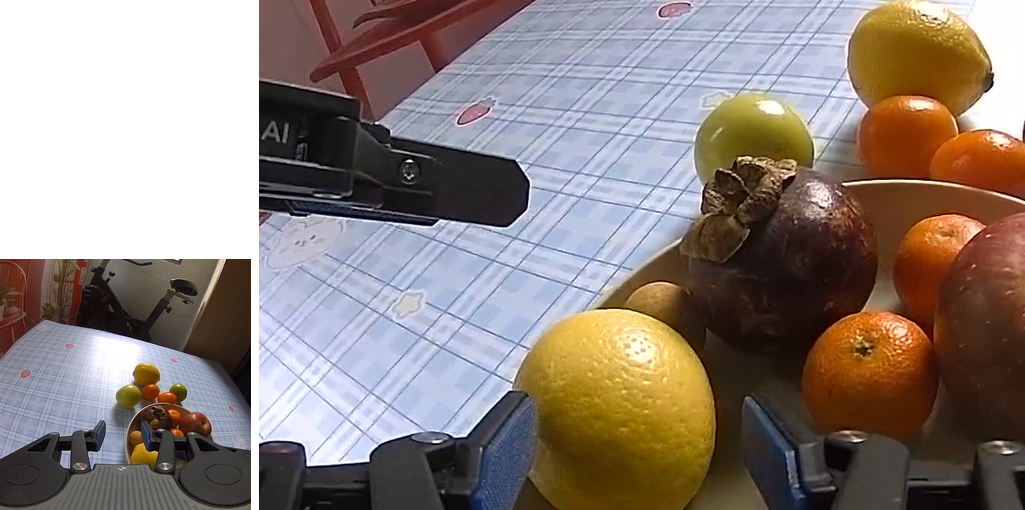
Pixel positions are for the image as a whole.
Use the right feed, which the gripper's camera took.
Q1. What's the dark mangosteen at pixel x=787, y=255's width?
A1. I'd estimate 55 millimetres.

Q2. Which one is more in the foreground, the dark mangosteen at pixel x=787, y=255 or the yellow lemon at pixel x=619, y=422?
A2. Pretty sure it's the yellow lemon.

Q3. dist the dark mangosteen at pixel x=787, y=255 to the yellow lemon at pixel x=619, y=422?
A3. Estimated: 64 millimetres.

